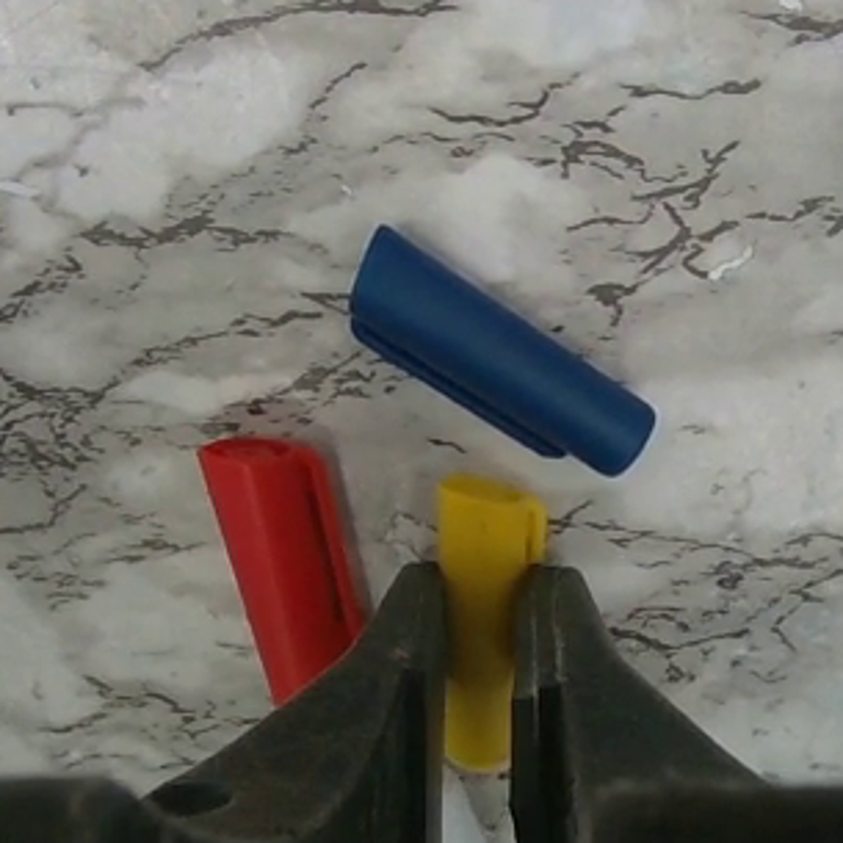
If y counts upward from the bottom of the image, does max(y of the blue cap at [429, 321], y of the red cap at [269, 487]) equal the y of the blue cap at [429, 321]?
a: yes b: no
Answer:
a
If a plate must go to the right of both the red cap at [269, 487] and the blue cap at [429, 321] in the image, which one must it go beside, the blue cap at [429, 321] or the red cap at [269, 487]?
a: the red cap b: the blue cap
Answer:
b
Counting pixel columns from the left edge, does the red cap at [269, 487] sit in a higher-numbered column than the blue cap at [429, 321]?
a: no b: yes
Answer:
a
